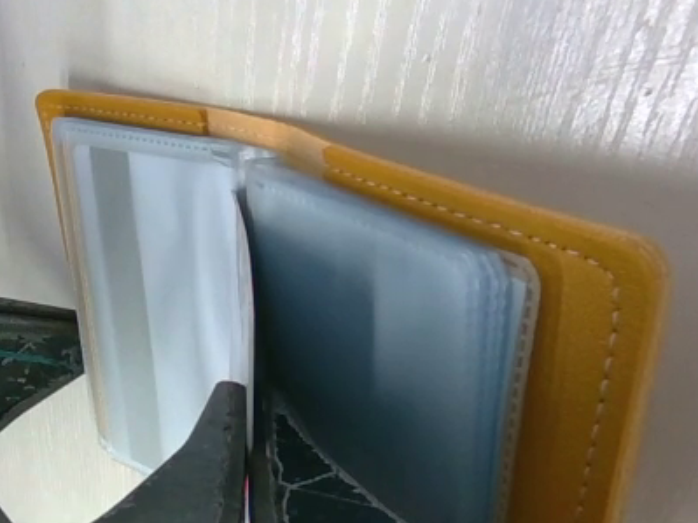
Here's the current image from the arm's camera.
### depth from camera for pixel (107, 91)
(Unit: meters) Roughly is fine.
0.18

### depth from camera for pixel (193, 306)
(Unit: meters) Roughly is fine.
0.16

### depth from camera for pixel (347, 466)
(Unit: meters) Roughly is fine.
0.14

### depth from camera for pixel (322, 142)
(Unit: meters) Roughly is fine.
0.13

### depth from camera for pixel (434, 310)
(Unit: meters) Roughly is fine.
0.11

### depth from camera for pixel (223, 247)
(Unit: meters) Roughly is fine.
0.15

